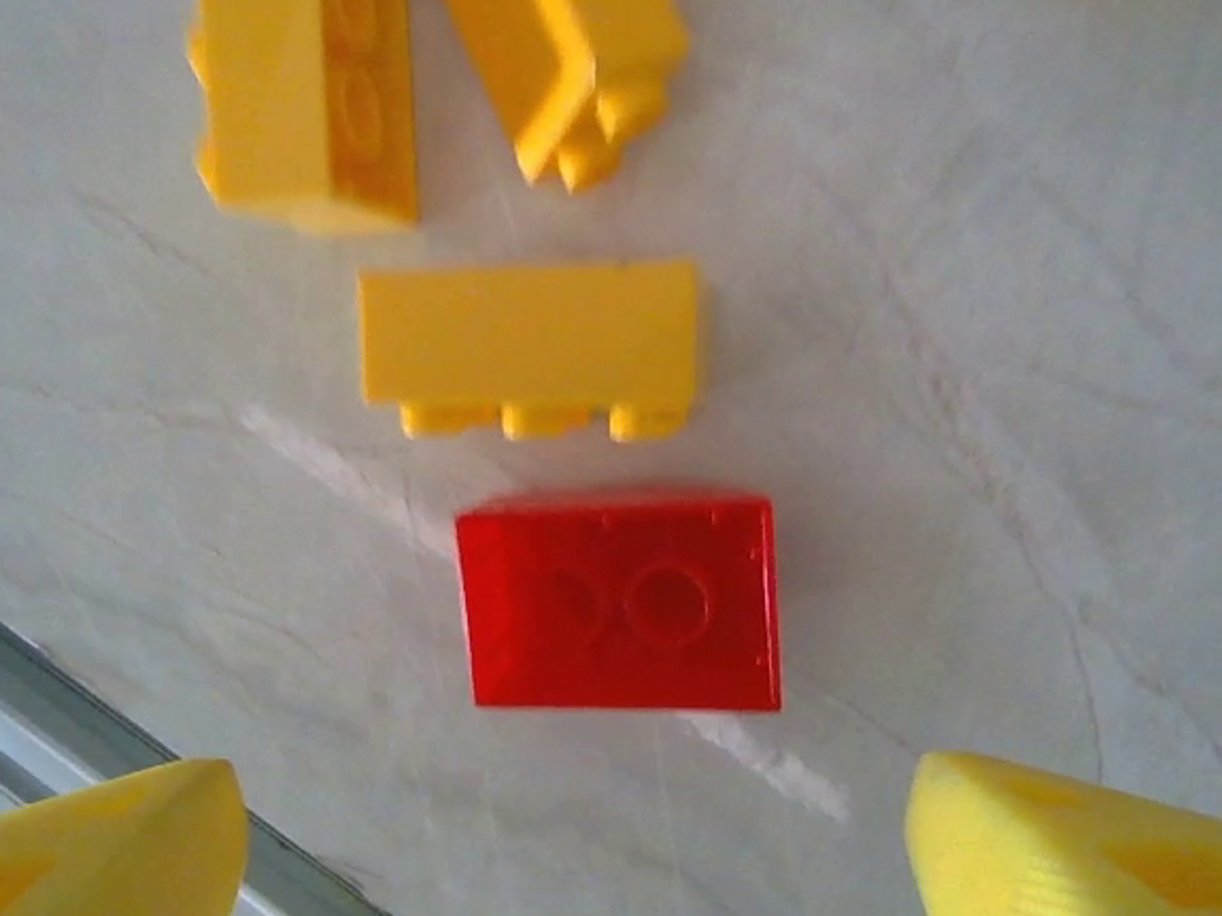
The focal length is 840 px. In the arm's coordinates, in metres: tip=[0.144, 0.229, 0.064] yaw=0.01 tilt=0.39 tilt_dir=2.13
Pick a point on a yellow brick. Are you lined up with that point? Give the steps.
Yellow brick: pixel (528, 345)
Going straight down, the gripper lands at: (620, 688)
Gap right in the image ≈ -0.010 m
Gap up in the image ≈ 0.051 m
Image right, in the arm's axes = (cos(yaw), sin(yaw)) = (cos(0.01), sin(0.01)) = (1.000, 0.010)
Image up, in the arm's axes = (-sin(yaw), cos(yaw)) = (-0.010, 1.000)
Move = gap right * image right + gap up * image up = -0.010 * (1.000, 0.010) + 0.051 * (-0.010, 1.000) = (-0.011, 0.051) m
New position = tip + move = (0.144, 0.229) + (-0.011, 0.051) = (0.133, 0.280) m
Distance to move = sqrt((-0.011)^2 + 0.051^2) = 0.052 m
Lined up (within 0.02 m)? 0.052 >= 0.02, so no
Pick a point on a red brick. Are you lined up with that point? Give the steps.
Red brick: pixel (623, 604)
Going straight down, the gripper lands at: (620, 688)
Gap right in the image ≈ 0.001 m
Gap up in the image ≈ 0.013 m
Image right, in the arm's axes = (cos(yaw), sin(yaw)) = (cos(0.01), sin(0.01)) = (1.000, 0.010)
Image up, in the arm's axes = (-sin(yaw), cos(yaw)) = (-0.010, 1.000)
Move = gap right * image right + gap up * image up = 0.001 * (1.000, 0.010) + 0.013 * (-0.010, 1.000) = (0.001, 0.013) m
New position = tip + move = (0.144, 0.229) + (0.001, 0.013) = (0.145, 0.242) m
Distance to move = sqrt(0.001^2 + 0.013^2) = 0.013 m
Lined up (within 0.02 m)? 0.013 < 0.02, so yes
